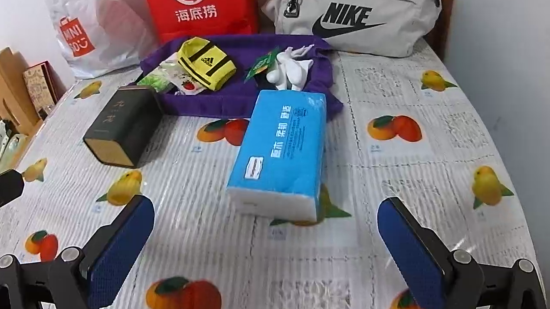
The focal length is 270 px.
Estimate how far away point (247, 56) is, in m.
0.531
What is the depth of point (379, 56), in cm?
50.0
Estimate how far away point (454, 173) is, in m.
0.283
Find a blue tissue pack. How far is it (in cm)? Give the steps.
Position in the image: (280, 150)
Opposite edges: (238, 151), (323, 158)
Size in pixels = sqrt((323 - 238)**2 + (158 - 151)**2) = 85 px
Physical size ~ 9.0 cm
Distance from the camera = focal length * physical size / size in pixels = 270 * 9.0 / 85 = 28.6 cm
